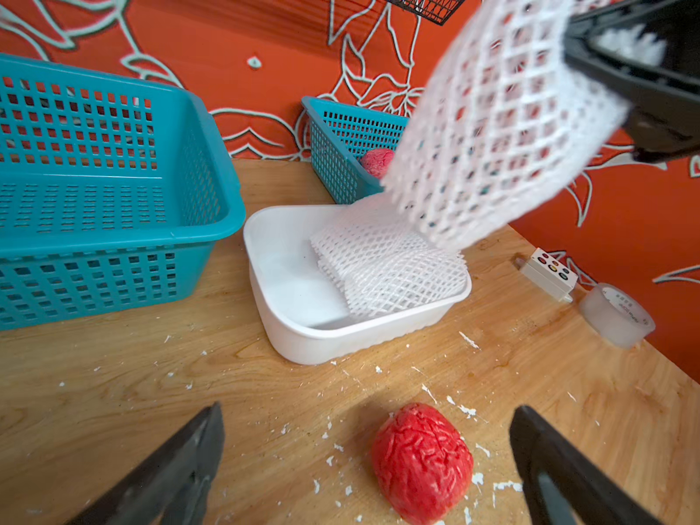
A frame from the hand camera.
### I want the one farther from the camera, the point at (38, 504) or the point at (110, 90).
The point at (110, 90), it's more distant.

### What's the additional depth of the point at (660, 171) compared with the point at (251, 243)?
About 202mm further away.

### Say which is more distant from the camera: the point at (419, 75) or the point at (41, 35).
Looks like the point at (419, 75).

